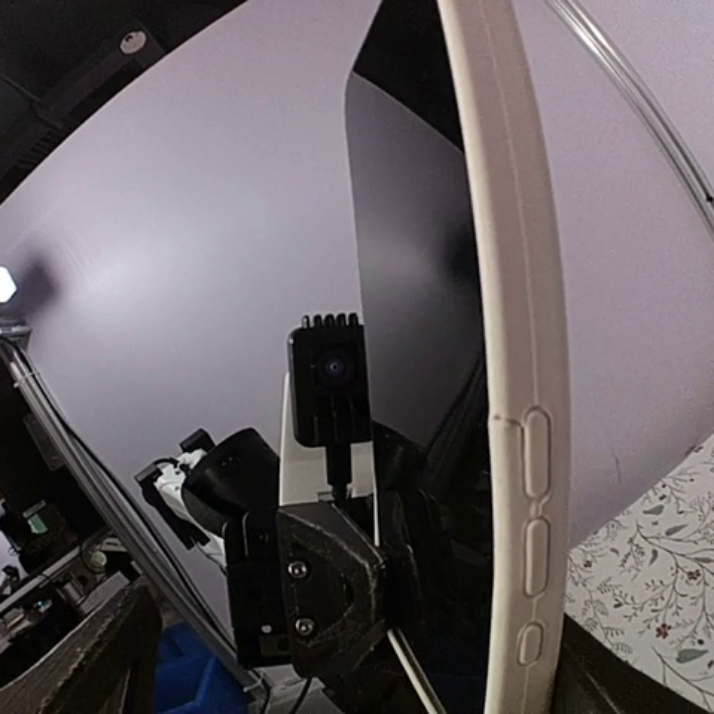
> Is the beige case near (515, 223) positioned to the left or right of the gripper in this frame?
right
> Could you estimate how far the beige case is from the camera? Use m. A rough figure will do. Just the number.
0.05
